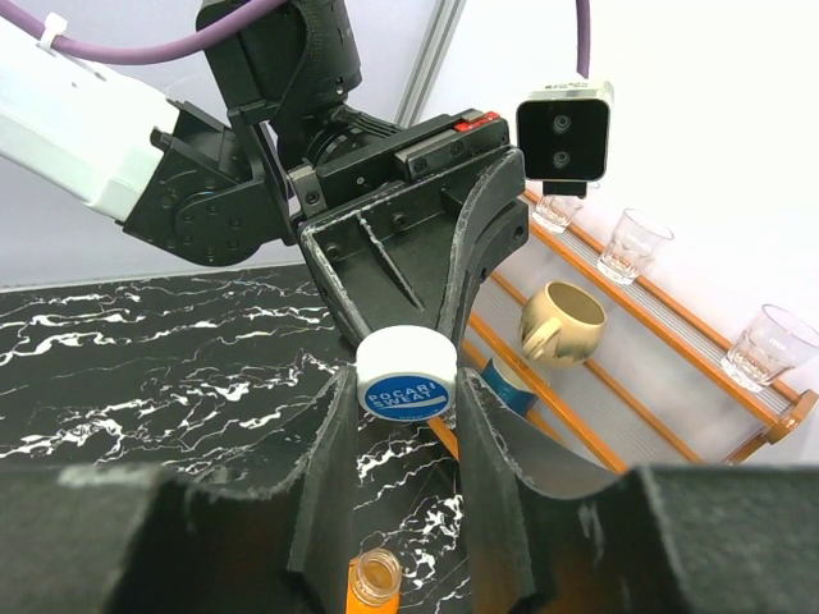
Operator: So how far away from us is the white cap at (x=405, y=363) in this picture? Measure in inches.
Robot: 5.3 in
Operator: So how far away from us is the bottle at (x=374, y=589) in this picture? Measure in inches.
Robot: 15.4 in
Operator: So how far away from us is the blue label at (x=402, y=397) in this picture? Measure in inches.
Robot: 5.5 in
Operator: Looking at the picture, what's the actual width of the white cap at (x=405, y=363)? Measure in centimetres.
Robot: 2.7 cm
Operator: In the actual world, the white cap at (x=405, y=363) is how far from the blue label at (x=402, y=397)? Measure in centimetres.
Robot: 1.2 cm
